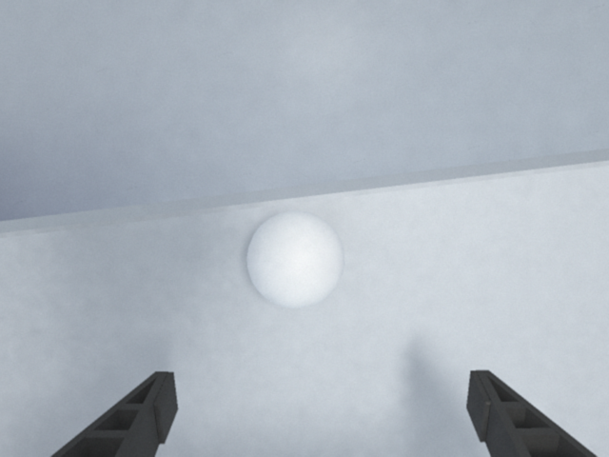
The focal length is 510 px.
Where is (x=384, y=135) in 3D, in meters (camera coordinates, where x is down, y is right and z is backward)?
(-0.162, 0.140, -0.883)

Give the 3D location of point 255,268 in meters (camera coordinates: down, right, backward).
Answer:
(0.017, -0.020, -0.211)

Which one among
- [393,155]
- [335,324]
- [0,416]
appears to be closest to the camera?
[335,324]

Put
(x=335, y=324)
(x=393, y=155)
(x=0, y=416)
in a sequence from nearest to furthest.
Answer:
(x=335, y=324) → (x=0, y=416) → (x=393, y=155)

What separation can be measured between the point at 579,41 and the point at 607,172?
28.89 inches

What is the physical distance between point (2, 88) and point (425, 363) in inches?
35.02

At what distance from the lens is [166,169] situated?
0.91 meters

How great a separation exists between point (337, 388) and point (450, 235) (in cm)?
10.1

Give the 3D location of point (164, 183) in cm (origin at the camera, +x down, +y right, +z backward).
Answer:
(-8.1, -25.0, -91.7)

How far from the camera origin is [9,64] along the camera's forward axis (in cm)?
86.1

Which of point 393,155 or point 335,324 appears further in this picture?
point 393,155

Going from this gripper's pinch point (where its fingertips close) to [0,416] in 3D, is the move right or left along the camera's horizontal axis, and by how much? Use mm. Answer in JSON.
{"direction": "left", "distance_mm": 168}

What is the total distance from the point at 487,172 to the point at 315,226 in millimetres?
91

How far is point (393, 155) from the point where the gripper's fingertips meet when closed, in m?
0.77

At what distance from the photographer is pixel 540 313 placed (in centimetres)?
25.3

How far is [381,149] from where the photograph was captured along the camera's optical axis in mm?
890

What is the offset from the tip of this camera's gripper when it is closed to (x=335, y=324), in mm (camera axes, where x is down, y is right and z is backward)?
(-3, 10, -96)

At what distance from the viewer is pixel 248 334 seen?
0.26m

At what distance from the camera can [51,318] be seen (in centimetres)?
25.9

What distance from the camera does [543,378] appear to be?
0.869 ft

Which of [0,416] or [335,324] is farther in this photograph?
[0,416]

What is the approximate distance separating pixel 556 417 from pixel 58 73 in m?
0.88

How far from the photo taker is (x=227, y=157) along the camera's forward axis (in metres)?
0.90

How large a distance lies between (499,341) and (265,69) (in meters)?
0.70

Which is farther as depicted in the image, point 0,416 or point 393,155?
point 393,155

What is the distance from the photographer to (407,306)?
25.4cm
